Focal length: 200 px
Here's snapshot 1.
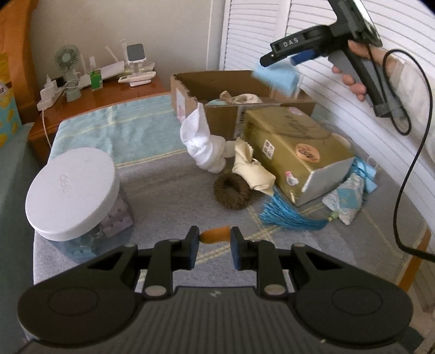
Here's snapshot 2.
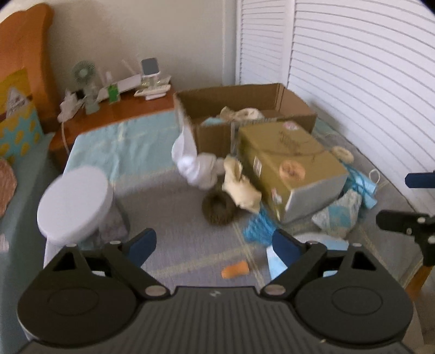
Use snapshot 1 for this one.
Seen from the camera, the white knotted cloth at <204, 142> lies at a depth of 21 centimetres.
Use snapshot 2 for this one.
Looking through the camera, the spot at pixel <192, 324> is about 4 centimetres away.
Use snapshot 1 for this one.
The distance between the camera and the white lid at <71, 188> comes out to 14 centimetres.
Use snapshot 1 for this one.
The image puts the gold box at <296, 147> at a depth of 20 centimetres.
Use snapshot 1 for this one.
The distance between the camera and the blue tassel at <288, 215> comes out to 21 centimetres.
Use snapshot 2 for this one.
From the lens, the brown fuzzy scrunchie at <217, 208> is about 24 centimetres away.
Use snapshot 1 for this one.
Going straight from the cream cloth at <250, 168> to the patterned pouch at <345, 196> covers 13 centimetres.
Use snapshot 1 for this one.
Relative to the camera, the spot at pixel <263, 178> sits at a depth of 22 centimetres.
